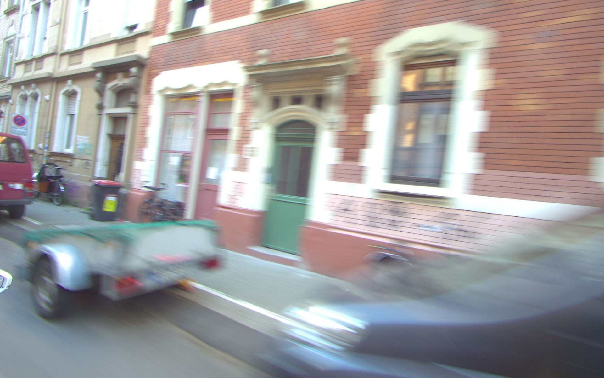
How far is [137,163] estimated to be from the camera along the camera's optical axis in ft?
29.4

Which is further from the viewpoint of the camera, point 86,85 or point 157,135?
point 86,85

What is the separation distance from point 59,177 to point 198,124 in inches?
246

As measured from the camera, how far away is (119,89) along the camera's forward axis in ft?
33.1

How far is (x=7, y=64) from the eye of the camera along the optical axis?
15.5 meters

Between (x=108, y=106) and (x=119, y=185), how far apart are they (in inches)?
128

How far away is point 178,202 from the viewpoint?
768cm

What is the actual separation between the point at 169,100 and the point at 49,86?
23.0 feet

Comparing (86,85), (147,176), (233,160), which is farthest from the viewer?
(86,85)

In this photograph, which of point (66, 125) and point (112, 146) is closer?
point (112, 146)

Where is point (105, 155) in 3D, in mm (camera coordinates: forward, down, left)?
(10224, -1340, 6512)

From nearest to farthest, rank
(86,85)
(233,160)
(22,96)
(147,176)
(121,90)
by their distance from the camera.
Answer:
(233,160), (147,176), (121,90), (86,85), (22,96)

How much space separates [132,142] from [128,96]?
190cm

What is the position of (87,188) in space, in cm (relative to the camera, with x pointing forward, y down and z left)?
(1006, -27, 698)

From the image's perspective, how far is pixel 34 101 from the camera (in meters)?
13.1

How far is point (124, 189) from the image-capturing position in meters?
9.18

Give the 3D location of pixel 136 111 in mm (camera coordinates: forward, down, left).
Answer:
(9162, -2443, 4933)

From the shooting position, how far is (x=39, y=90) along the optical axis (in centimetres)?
1249

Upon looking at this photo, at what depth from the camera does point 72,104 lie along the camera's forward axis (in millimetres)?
11732

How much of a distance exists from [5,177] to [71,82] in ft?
20.9

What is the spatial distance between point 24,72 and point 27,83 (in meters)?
1.02

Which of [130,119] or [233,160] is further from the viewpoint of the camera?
[130,119]

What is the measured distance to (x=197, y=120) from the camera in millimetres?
7837
